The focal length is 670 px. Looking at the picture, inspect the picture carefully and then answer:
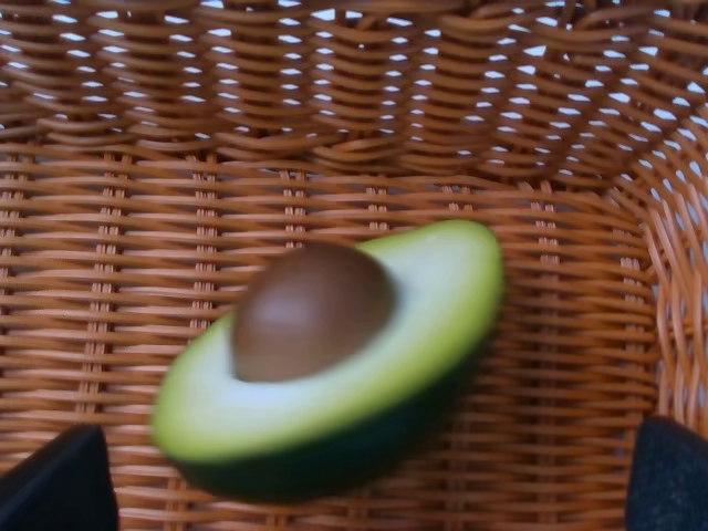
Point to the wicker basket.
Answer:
(332,111)

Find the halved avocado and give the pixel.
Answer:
(332, 365)

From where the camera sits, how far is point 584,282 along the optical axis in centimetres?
21.3

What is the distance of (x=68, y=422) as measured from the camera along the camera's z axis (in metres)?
0.209

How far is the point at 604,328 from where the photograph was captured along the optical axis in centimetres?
21.3

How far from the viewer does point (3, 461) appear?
0.205m

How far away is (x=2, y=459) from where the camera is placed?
0.206 meters

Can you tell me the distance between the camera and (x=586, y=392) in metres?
0.212
